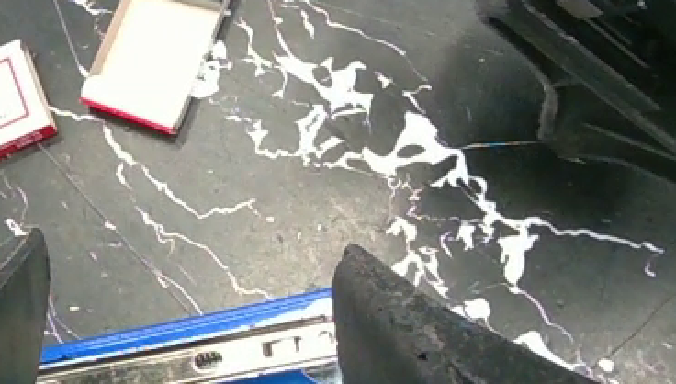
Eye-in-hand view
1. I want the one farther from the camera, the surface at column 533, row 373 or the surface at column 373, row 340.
The surface at column 373, row 340.
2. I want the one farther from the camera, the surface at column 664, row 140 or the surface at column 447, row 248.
The surface at column 447, row 248.
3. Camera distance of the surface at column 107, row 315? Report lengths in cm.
27.7 centimeters.
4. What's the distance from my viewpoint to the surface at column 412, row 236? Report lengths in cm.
28.8 centimeters.
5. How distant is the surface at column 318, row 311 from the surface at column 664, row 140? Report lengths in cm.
11.3 centimeters.
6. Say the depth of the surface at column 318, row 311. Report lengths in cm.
26.3 centimeters.
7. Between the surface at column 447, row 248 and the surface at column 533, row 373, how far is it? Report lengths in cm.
19.5 centimeters.
